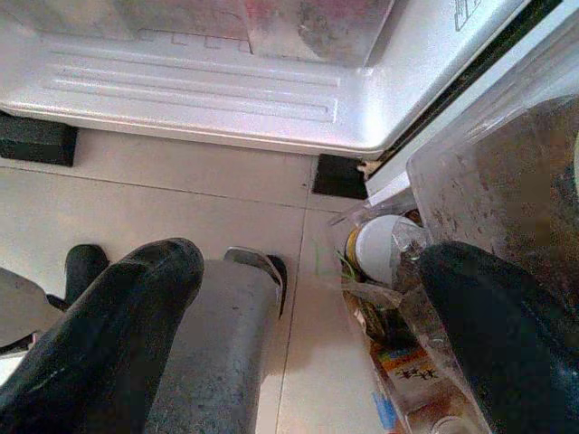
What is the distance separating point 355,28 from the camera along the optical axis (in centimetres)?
43.2

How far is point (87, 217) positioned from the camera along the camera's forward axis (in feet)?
2.054

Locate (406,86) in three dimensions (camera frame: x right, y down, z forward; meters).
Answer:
(0.127, -0.140, 0.398)

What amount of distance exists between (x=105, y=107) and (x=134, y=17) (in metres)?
0.130

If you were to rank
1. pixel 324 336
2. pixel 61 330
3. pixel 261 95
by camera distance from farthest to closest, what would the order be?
pixel 324 336
pixel 261 95
pixel 61 330

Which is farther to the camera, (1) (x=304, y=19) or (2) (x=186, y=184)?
(2) (x=186, y=184)

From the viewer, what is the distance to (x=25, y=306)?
369 millimetres

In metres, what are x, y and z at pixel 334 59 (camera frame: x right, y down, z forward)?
(0.060, -0.212, 0.500)

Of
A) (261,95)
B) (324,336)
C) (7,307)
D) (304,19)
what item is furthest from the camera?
(324,336)

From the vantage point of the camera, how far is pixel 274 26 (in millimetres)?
457

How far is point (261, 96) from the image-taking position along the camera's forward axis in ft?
1.685

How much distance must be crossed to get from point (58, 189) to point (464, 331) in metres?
0.706

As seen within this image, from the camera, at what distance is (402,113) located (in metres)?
0.414

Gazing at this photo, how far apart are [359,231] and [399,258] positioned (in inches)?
2.95

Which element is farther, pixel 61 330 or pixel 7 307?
pixel 7 307

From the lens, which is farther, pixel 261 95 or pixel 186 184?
pixel 186 184

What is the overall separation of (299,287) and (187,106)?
0.333 meters

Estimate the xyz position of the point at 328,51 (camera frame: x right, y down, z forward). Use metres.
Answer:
(0.051, -0.217, 0.486)

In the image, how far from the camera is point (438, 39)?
0.306 m

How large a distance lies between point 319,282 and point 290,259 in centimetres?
6.1

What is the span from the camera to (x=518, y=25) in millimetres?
198

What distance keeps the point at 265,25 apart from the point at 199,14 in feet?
0.279

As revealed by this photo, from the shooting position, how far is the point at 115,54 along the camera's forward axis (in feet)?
1.725
